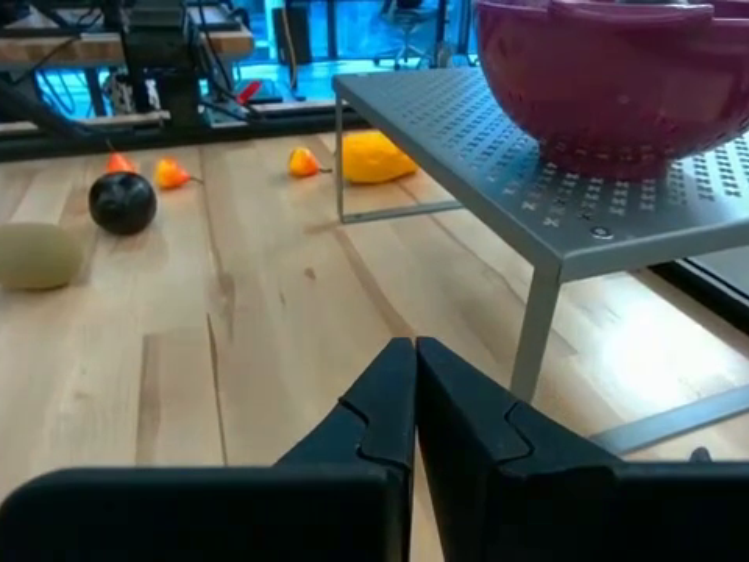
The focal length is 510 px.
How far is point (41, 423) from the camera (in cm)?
28.3
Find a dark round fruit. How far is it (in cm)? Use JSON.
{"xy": [122, 194], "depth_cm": 45.4}
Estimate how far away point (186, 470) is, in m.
0.04
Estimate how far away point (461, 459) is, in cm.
7.1
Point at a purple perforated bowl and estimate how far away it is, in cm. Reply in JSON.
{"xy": [632, 83], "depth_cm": 18.1}
